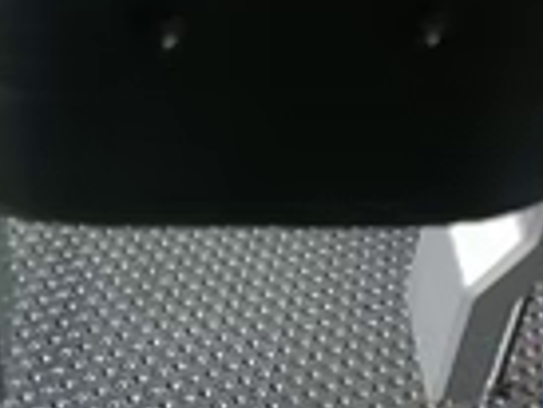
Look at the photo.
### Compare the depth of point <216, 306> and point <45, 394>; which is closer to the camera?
Point <45, 394>

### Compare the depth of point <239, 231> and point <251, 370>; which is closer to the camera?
Point <251, 370>

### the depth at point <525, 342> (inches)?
Approx. 32.1in

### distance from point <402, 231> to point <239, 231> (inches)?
Approx. 4.9in

